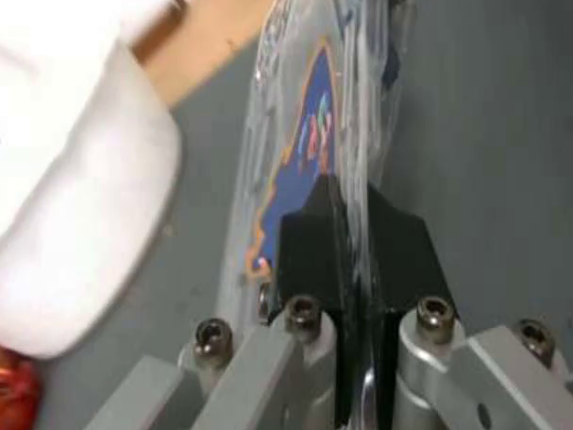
point x=226, y=76 camera range	41 centimetres
range to point x=98, y=282	33 centimetres
closer to camera (point x=27, y=256 vs point x=123, y=301)	point x=27, y=256
nearest to cam (point x=419, y=365|point x=135, y=80)	point x=419, y=365
viewer distance to point x=86, y=183	30 centimetres
